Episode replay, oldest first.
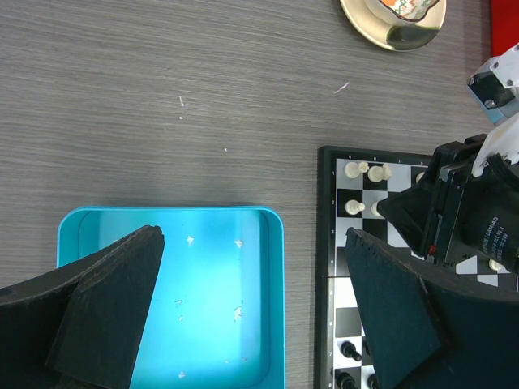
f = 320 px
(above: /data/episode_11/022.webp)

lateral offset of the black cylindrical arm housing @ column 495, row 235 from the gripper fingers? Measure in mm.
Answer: right by 160 mm
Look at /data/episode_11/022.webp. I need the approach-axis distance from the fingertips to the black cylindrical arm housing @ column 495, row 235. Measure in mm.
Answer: 31 mm
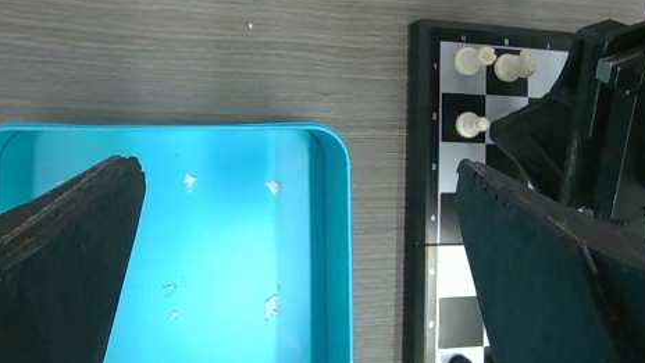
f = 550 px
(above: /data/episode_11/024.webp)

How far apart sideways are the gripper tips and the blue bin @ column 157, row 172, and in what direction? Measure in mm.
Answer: left by 84 mm
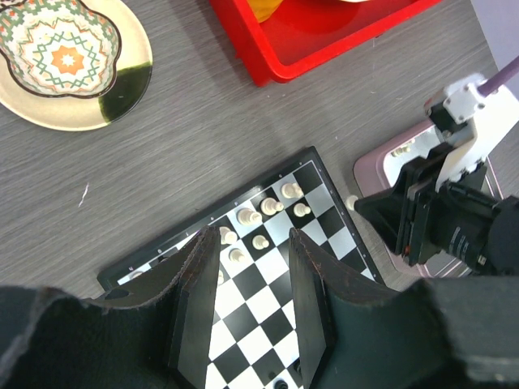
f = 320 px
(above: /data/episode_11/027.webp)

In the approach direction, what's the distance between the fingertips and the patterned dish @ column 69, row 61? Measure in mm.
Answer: 214 mm
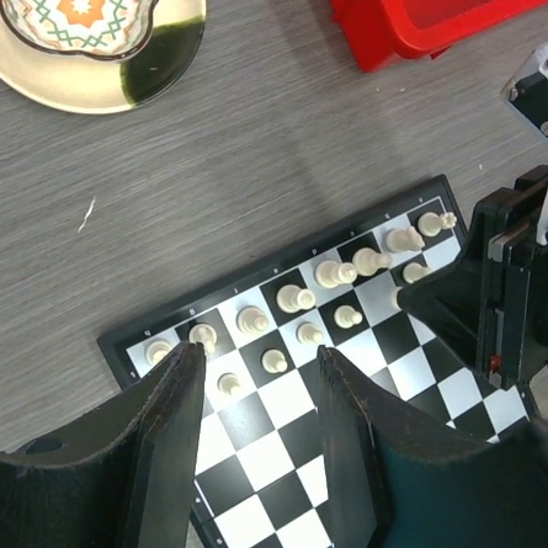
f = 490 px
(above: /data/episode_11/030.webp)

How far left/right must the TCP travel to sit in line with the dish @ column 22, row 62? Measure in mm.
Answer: left by 147 mm
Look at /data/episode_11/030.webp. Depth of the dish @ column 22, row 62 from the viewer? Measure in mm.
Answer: 295 mm
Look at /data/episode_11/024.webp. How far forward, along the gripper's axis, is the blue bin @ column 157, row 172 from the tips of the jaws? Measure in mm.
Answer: 92 mm
